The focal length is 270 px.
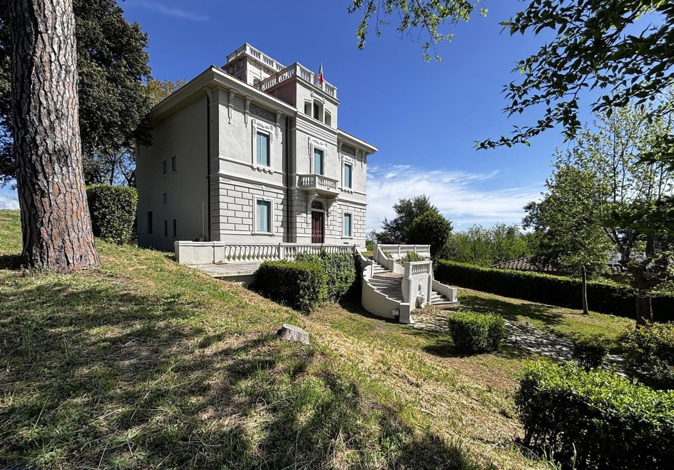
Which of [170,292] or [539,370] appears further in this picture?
[170,292]

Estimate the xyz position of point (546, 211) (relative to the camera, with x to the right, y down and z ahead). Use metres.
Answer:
(12.37, -1.40, 15.97)

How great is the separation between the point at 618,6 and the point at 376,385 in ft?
16.5

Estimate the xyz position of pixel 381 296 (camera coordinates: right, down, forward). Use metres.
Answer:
(2.13, 2.93, 12.91)

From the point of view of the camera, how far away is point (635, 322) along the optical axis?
12.6m

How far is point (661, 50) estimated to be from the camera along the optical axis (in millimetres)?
2561

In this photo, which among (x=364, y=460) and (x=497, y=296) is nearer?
(x=364, y=460)

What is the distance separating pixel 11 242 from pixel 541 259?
99.1ft

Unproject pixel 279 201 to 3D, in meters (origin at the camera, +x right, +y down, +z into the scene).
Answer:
(-3.49, -2.06, 16.53)

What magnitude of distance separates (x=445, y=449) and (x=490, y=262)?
28.0m

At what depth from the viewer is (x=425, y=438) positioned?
246 cm

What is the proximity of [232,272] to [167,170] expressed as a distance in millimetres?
11532

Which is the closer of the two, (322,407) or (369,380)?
(322,407)

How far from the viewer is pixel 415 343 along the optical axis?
29.6ft

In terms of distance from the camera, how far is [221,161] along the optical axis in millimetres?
13570

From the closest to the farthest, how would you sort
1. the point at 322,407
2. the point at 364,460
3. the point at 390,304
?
the point at 364,460, the point at 322,407, the point at 390,304

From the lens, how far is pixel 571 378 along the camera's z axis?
131 inches

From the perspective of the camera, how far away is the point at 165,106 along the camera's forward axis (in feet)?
53.2

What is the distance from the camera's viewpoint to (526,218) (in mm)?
46094

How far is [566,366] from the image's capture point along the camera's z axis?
3826mm

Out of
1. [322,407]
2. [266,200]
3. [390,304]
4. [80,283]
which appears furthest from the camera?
[266,200]

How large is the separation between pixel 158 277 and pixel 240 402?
205 inches

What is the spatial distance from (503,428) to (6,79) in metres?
20.2
